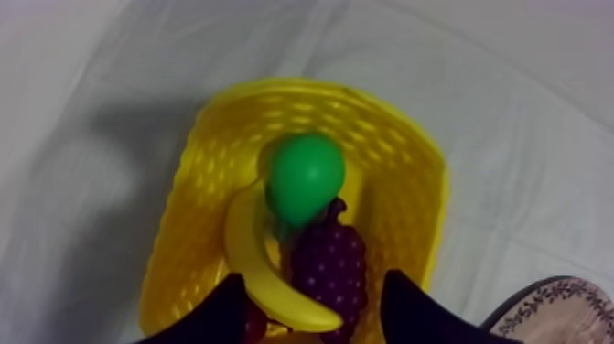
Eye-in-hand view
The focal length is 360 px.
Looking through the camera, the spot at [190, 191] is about 241 mm away.
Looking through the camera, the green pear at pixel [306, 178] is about 273 mm away.
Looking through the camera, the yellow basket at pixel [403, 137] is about 260 mm away.
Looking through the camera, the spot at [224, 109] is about 245 mm away.
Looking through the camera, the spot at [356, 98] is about 255 mm away.
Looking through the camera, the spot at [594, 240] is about 350 mm away.
